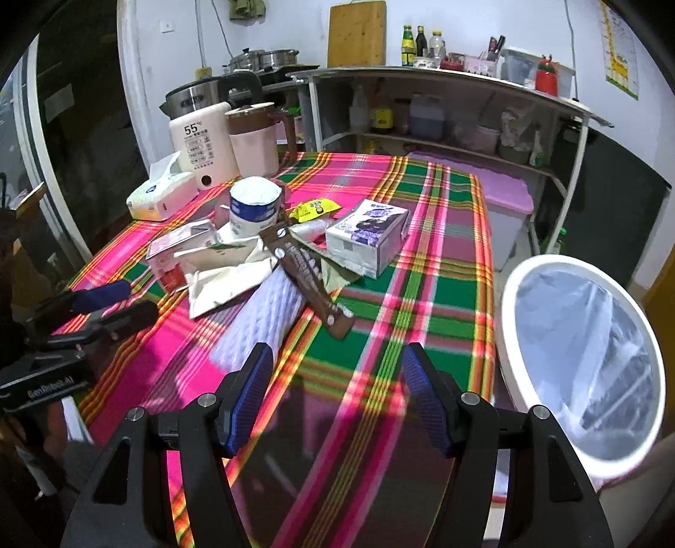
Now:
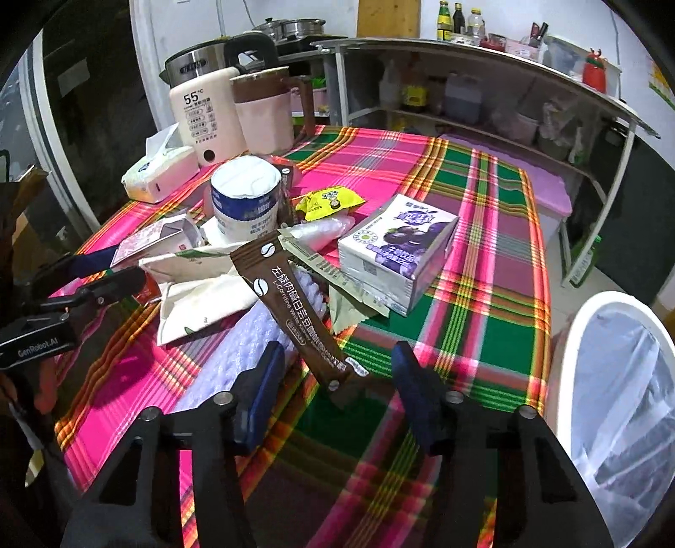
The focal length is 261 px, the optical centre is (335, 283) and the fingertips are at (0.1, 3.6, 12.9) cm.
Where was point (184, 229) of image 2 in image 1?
[210, 229]
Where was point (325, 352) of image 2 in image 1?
[323, 298]
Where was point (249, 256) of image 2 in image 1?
[270, 235]
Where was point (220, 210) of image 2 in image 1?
[237, 215]
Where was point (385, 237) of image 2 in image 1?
[357, 226]
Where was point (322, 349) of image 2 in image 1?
[321, 296]
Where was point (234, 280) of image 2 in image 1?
[251, 264]
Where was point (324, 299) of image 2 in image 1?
[319, 270]
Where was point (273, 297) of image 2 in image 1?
[288, 259]
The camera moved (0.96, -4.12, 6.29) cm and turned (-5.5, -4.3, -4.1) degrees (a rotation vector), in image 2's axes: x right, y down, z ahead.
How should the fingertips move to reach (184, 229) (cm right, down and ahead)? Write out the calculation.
In image 1: (210, 229)
Lens distortion: too large to triangulate
Depth: about 15.3 cm
Right of the camera: about -10.2 cm
Down from the camera: about -3.7 cm
From the fingertips = (right, down, depth) - fingertips = (-10.2, -3.7, 15.3) - (0.1, 3.6, 12.9) = (-10.3, -7.3, 2.4) cm
Between the fingers? no
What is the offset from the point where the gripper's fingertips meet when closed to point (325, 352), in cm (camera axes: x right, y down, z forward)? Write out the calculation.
In image 1: (323, 298)
Lens distortion: small
Without the rotation = (323, 298) rotated by (5.5, 4.3, 4.1) degrees = (342, 273)
Disparity in y = 273 - 352 = -79 px
Pixels from centre = 273 - 283 = -10 px
Depth = (focal length * move down - pixels from centre * move ahead) / disparity = (261 * (-4.12) - (-10) * 6.29) / (-79) = (-1075.32 - (-62.9)) / (-79) = -1012.42 / (-79) = 12.8 cm
Right of the camera = (x - centre x) * depth / focal length = (325 - 335) * 12.8 / 261 = -0.5 cm
Down from the camera = (y - centre y) * depth / focal length = (352 - 283) * 12.8 / 261 = 3.4 cm
From the fingertips = (right, down, depth) - fingertips = (-0.5, 3.4, 12.8) - (0.1, 3.6, 12.9) = (-0.6, -0.2, -0.1) cm
Between the fingers? yes
